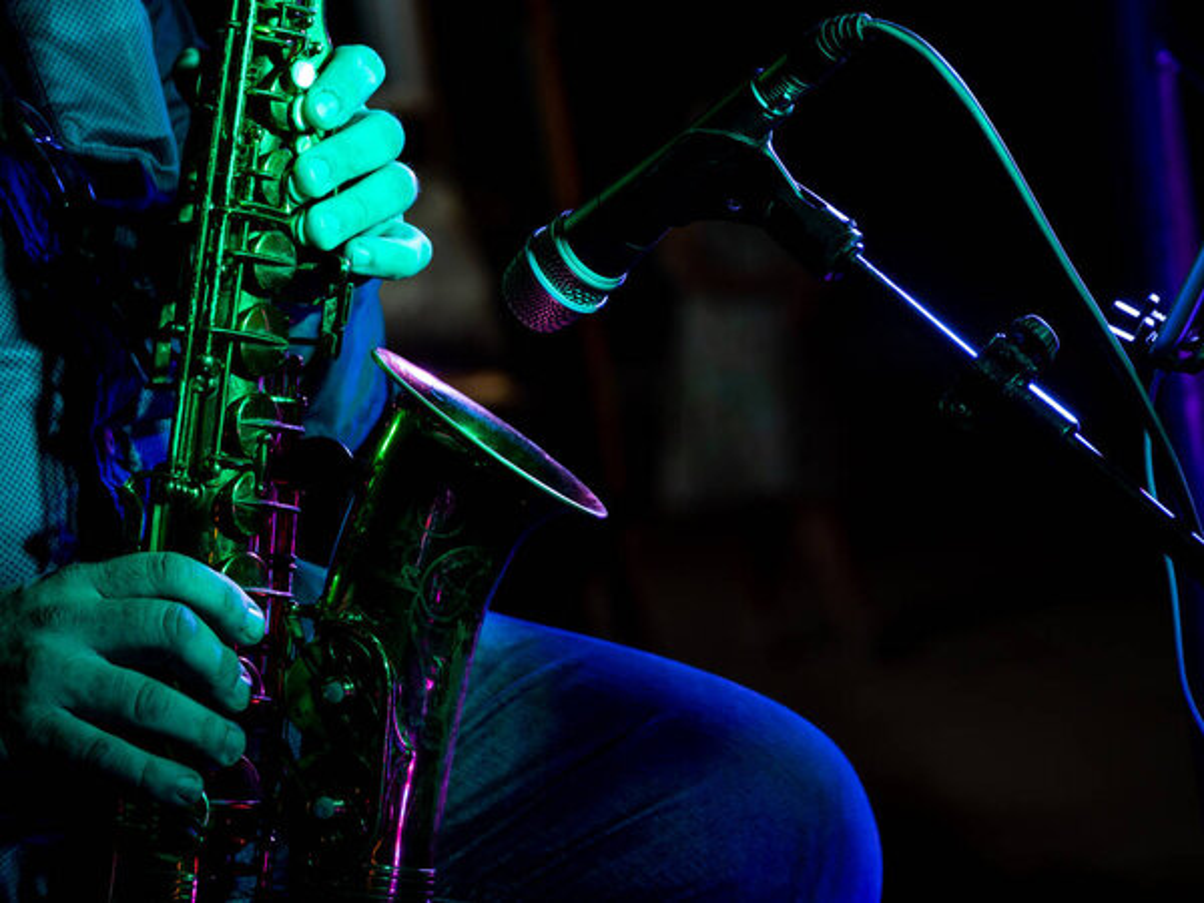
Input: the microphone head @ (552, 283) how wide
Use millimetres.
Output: 48
